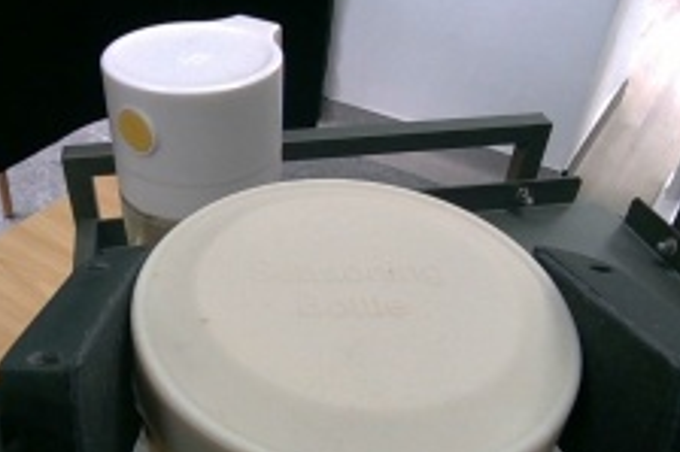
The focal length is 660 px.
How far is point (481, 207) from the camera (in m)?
0.355
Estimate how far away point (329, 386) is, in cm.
6.5
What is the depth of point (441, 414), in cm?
6.4
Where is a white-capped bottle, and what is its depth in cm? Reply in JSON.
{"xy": [192, 119], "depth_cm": 19.0}
